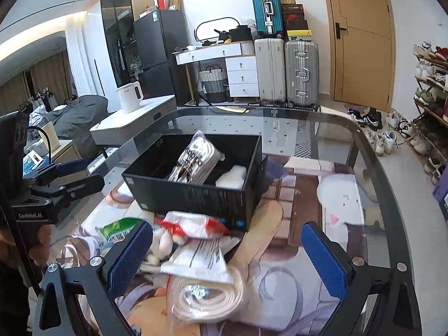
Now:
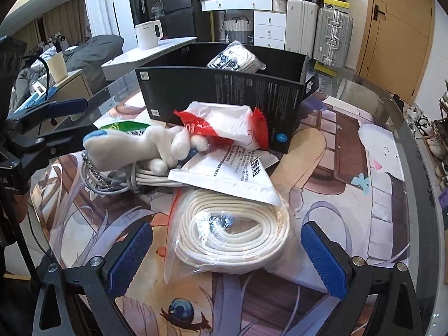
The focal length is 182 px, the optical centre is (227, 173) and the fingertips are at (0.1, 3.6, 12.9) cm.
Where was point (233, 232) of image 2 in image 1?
[206, 299]
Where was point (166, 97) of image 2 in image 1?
[150, 197]
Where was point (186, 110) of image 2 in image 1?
[165, 219]
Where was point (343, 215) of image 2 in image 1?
[294, 274]
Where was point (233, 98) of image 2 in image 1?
[197, 201]
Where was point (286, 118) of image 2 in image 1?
[238, 212]
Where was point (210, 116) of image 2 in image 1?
[181, 223]
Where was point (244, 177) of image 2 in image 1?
[211, 262]
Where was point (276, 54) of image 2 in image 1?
[232, 141]
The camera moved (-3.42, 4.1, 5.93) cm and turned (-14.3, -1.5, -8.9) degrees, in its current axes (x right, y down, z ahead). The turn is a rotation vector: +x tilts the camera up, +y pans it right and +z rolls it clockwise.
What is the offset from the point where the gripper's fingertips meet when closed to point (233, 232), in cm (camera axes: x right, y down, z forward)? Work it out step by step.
Match in image 1: (206, 299)
Lens distortion: too large to triangulate
Depth ≈ 11.0 cm
Right of the camera ≈ 0.4 cm
Down from the camera ≈ 3.8 cm
From the fingertips = (right, down, depth) − fingertips = (0.4, 3.8, 11.0) − (0.1, 3.6, 12.9) = (0.3, 0.2, -1.9) cm
Is that point where the fingertips would close? yes
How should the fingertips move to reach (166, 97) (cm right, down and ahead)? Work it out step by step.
Match in image 1: (150, 197)
Lens distortion: too large to triangulate
Depth ≈ 17.7 cm
Right of the camera ≈ -6.6 cm
Down from the camera ≈ -8.2 cm
From the fingertips = (right, down, depth) − fingertips = (-6.6, -8.2, 17.7) − (0.1, 3.6, 12.9) = (-6.7, -11.8, 4.8) cm
Is that point where the fingertips would close? no
